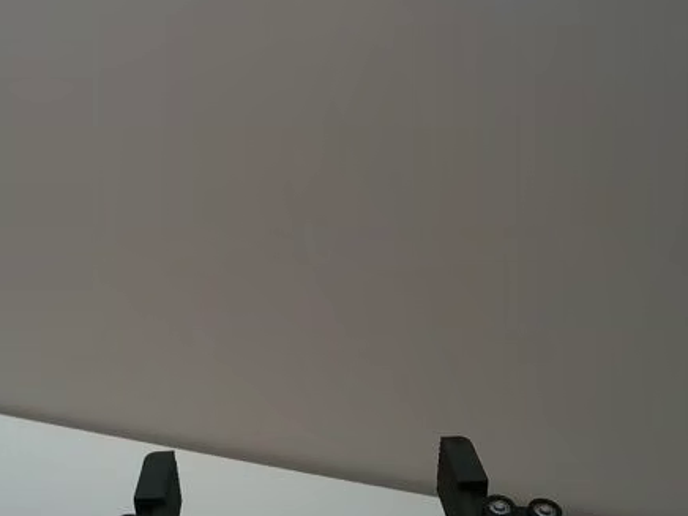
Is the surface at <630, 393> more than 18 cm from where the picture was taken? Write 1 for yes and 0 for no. 1
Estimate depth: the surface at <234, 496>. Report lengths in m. I'd estimate 0.418 m.
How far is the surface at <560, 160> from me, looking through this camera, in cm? Roughly 35.9 cm.
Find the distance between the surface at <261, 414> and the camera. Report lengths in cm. Close to 44.9 cm.
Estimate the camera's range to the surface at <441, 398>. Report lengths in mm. It's 422 mm away.
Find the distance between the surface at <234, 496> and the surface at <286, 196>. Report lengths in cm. Close to 21.0 cm.
